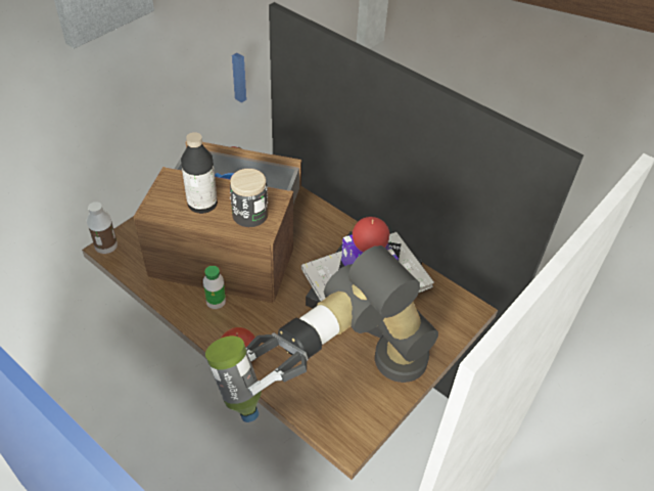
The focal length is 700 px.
The distance between the lens and the bottle at 214,287 is 1.50 meters.
Comparing pixel 384,457 and pixel 185,222, the smaller distance from the camera belongs to pixel 185,222.
Of the jar at 248,197 and pixel 406,249, the more distant from the viewpoint is pixel 406,249.
Pixel 291,233 appears at a camera distance of 1.62 meters.
In camera coordinates, pixel 381,225 has a depth of 1.46 meters.
Comparing pixel 161,266 with pixel 79,189, the object at greater depth is pixel 79,189.
